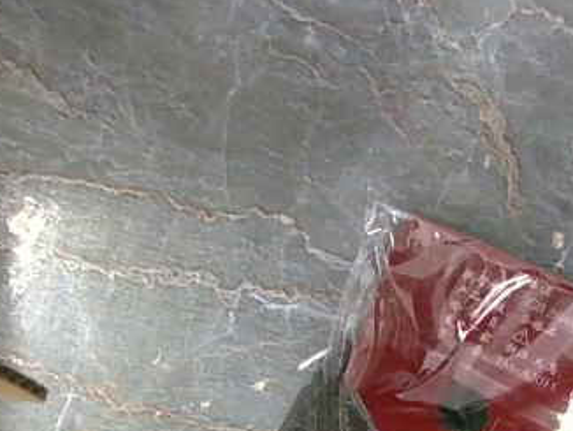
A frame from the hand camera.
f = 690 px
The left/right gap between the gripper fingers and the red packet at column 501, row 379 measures 0.04 m to the right.
